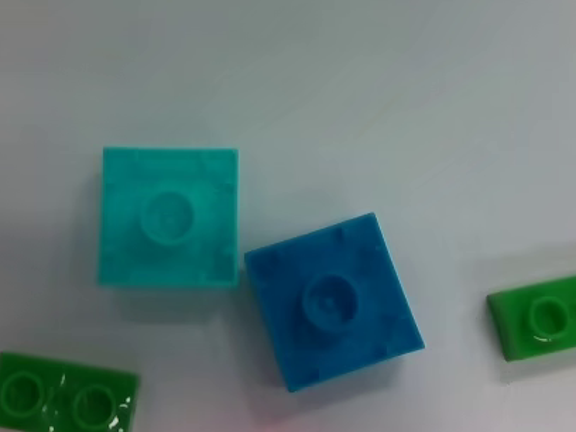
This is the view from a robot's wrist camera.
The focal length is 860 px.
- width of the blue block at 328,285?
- roughly 3.1 cm
